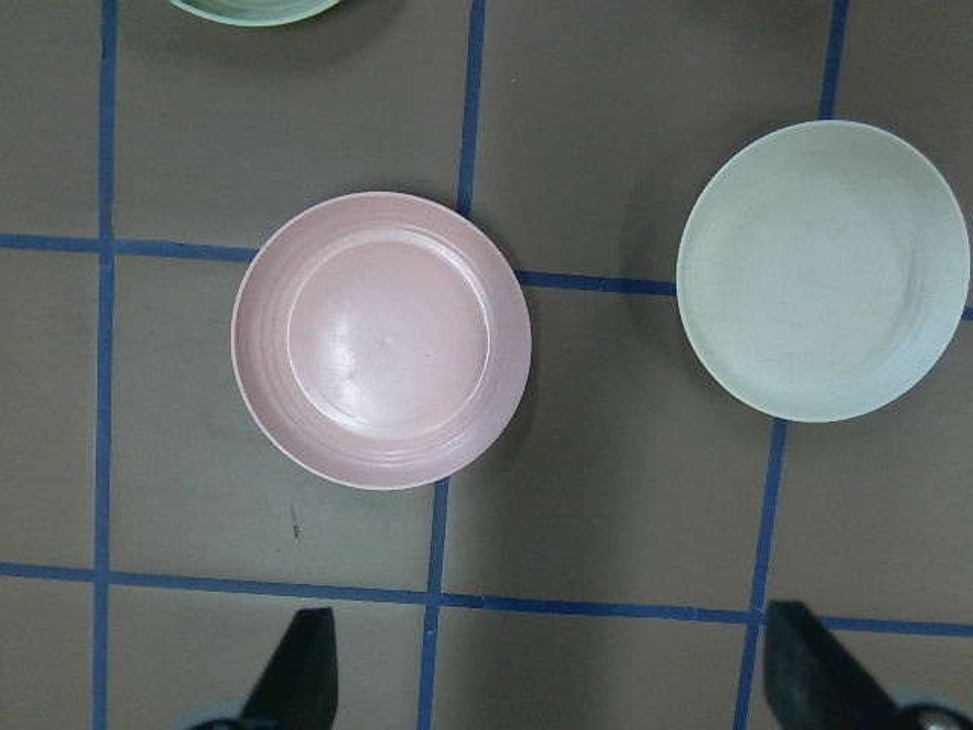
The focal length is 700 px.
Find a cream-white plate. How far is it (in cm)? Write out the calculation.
Position in the image: (821, 271)
Opposite edges: (822, 120), (822, 422)
Size in the image = 422 − 120 = 302 px
Actual size ≈ 20.3 cm
Depth = focal length × actual size ÷ size in the image = 700 × 20.3 ÷ 302 = 47.1 cm
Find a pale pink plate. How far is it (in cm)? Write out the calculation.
Position in the image: (382, 338)
Opposite edges: (231, 341), (531, 341)
Size in the image = 531 − 231 = 300 px
Actual size ≈ 20.5 cm
Depth = focal length × actual size ÷ size in the image = 700 × 20.5 ÷ 300 = 47.8 cm
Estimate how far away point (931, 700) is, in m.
0.55
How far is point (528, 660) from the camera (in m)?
0.53
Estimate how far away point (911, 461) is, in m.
0.52
